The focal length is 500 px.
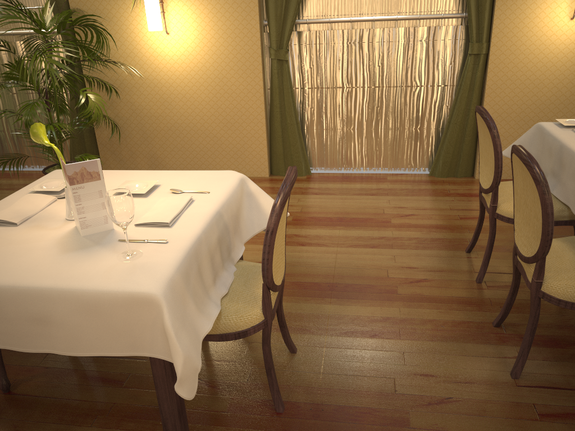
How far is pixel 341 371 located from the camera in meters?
2.20

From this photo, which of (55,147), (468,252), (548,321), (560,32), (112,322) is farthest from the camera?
(560,32)

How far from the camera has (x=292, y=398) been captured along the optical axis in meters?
2.06

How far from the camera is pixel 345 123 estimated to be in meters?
4.50

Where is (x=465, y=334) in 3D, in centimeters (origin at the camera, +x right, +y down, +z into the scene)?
(86, 57, 240)

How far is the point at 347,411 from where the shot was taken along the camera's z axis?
1984mm

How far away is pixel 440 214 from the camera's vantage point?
3698mm

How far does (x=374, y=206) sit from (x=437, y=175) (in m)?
0.89

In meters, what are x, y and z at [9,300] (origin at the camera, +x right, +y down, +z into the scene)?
(-0.85, 0.26, 1.53)

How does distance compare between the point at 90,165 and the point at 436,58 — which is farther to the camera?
the point at 436,58

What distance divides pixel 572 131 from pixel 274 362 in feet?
6.91

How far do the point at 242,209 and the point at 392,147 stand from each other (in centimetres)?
256

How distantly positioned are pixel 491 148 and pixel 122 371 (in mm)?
2107

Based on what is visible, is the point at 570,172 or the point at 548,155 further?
the point at 548,155

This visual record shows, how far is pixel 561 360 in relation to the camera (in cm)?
220

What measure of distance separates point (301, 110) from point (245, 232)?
2464 mm

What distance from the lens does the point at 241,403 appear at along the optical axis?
2.05 meters

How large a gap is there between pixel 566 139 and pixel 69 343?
8.47 feet

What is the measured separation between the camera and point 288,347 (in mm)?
2299

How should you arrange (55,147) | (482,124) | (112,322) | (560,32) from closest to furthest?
(112,322) < (55,147) < (482,124) < (560,32)

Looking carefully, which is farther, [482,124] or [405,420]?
[482,124]

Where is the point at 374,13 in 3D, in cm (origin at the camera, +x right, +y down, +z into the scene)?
(72, -168, 416)

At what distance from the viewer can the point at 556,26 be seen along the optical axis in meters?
3.79
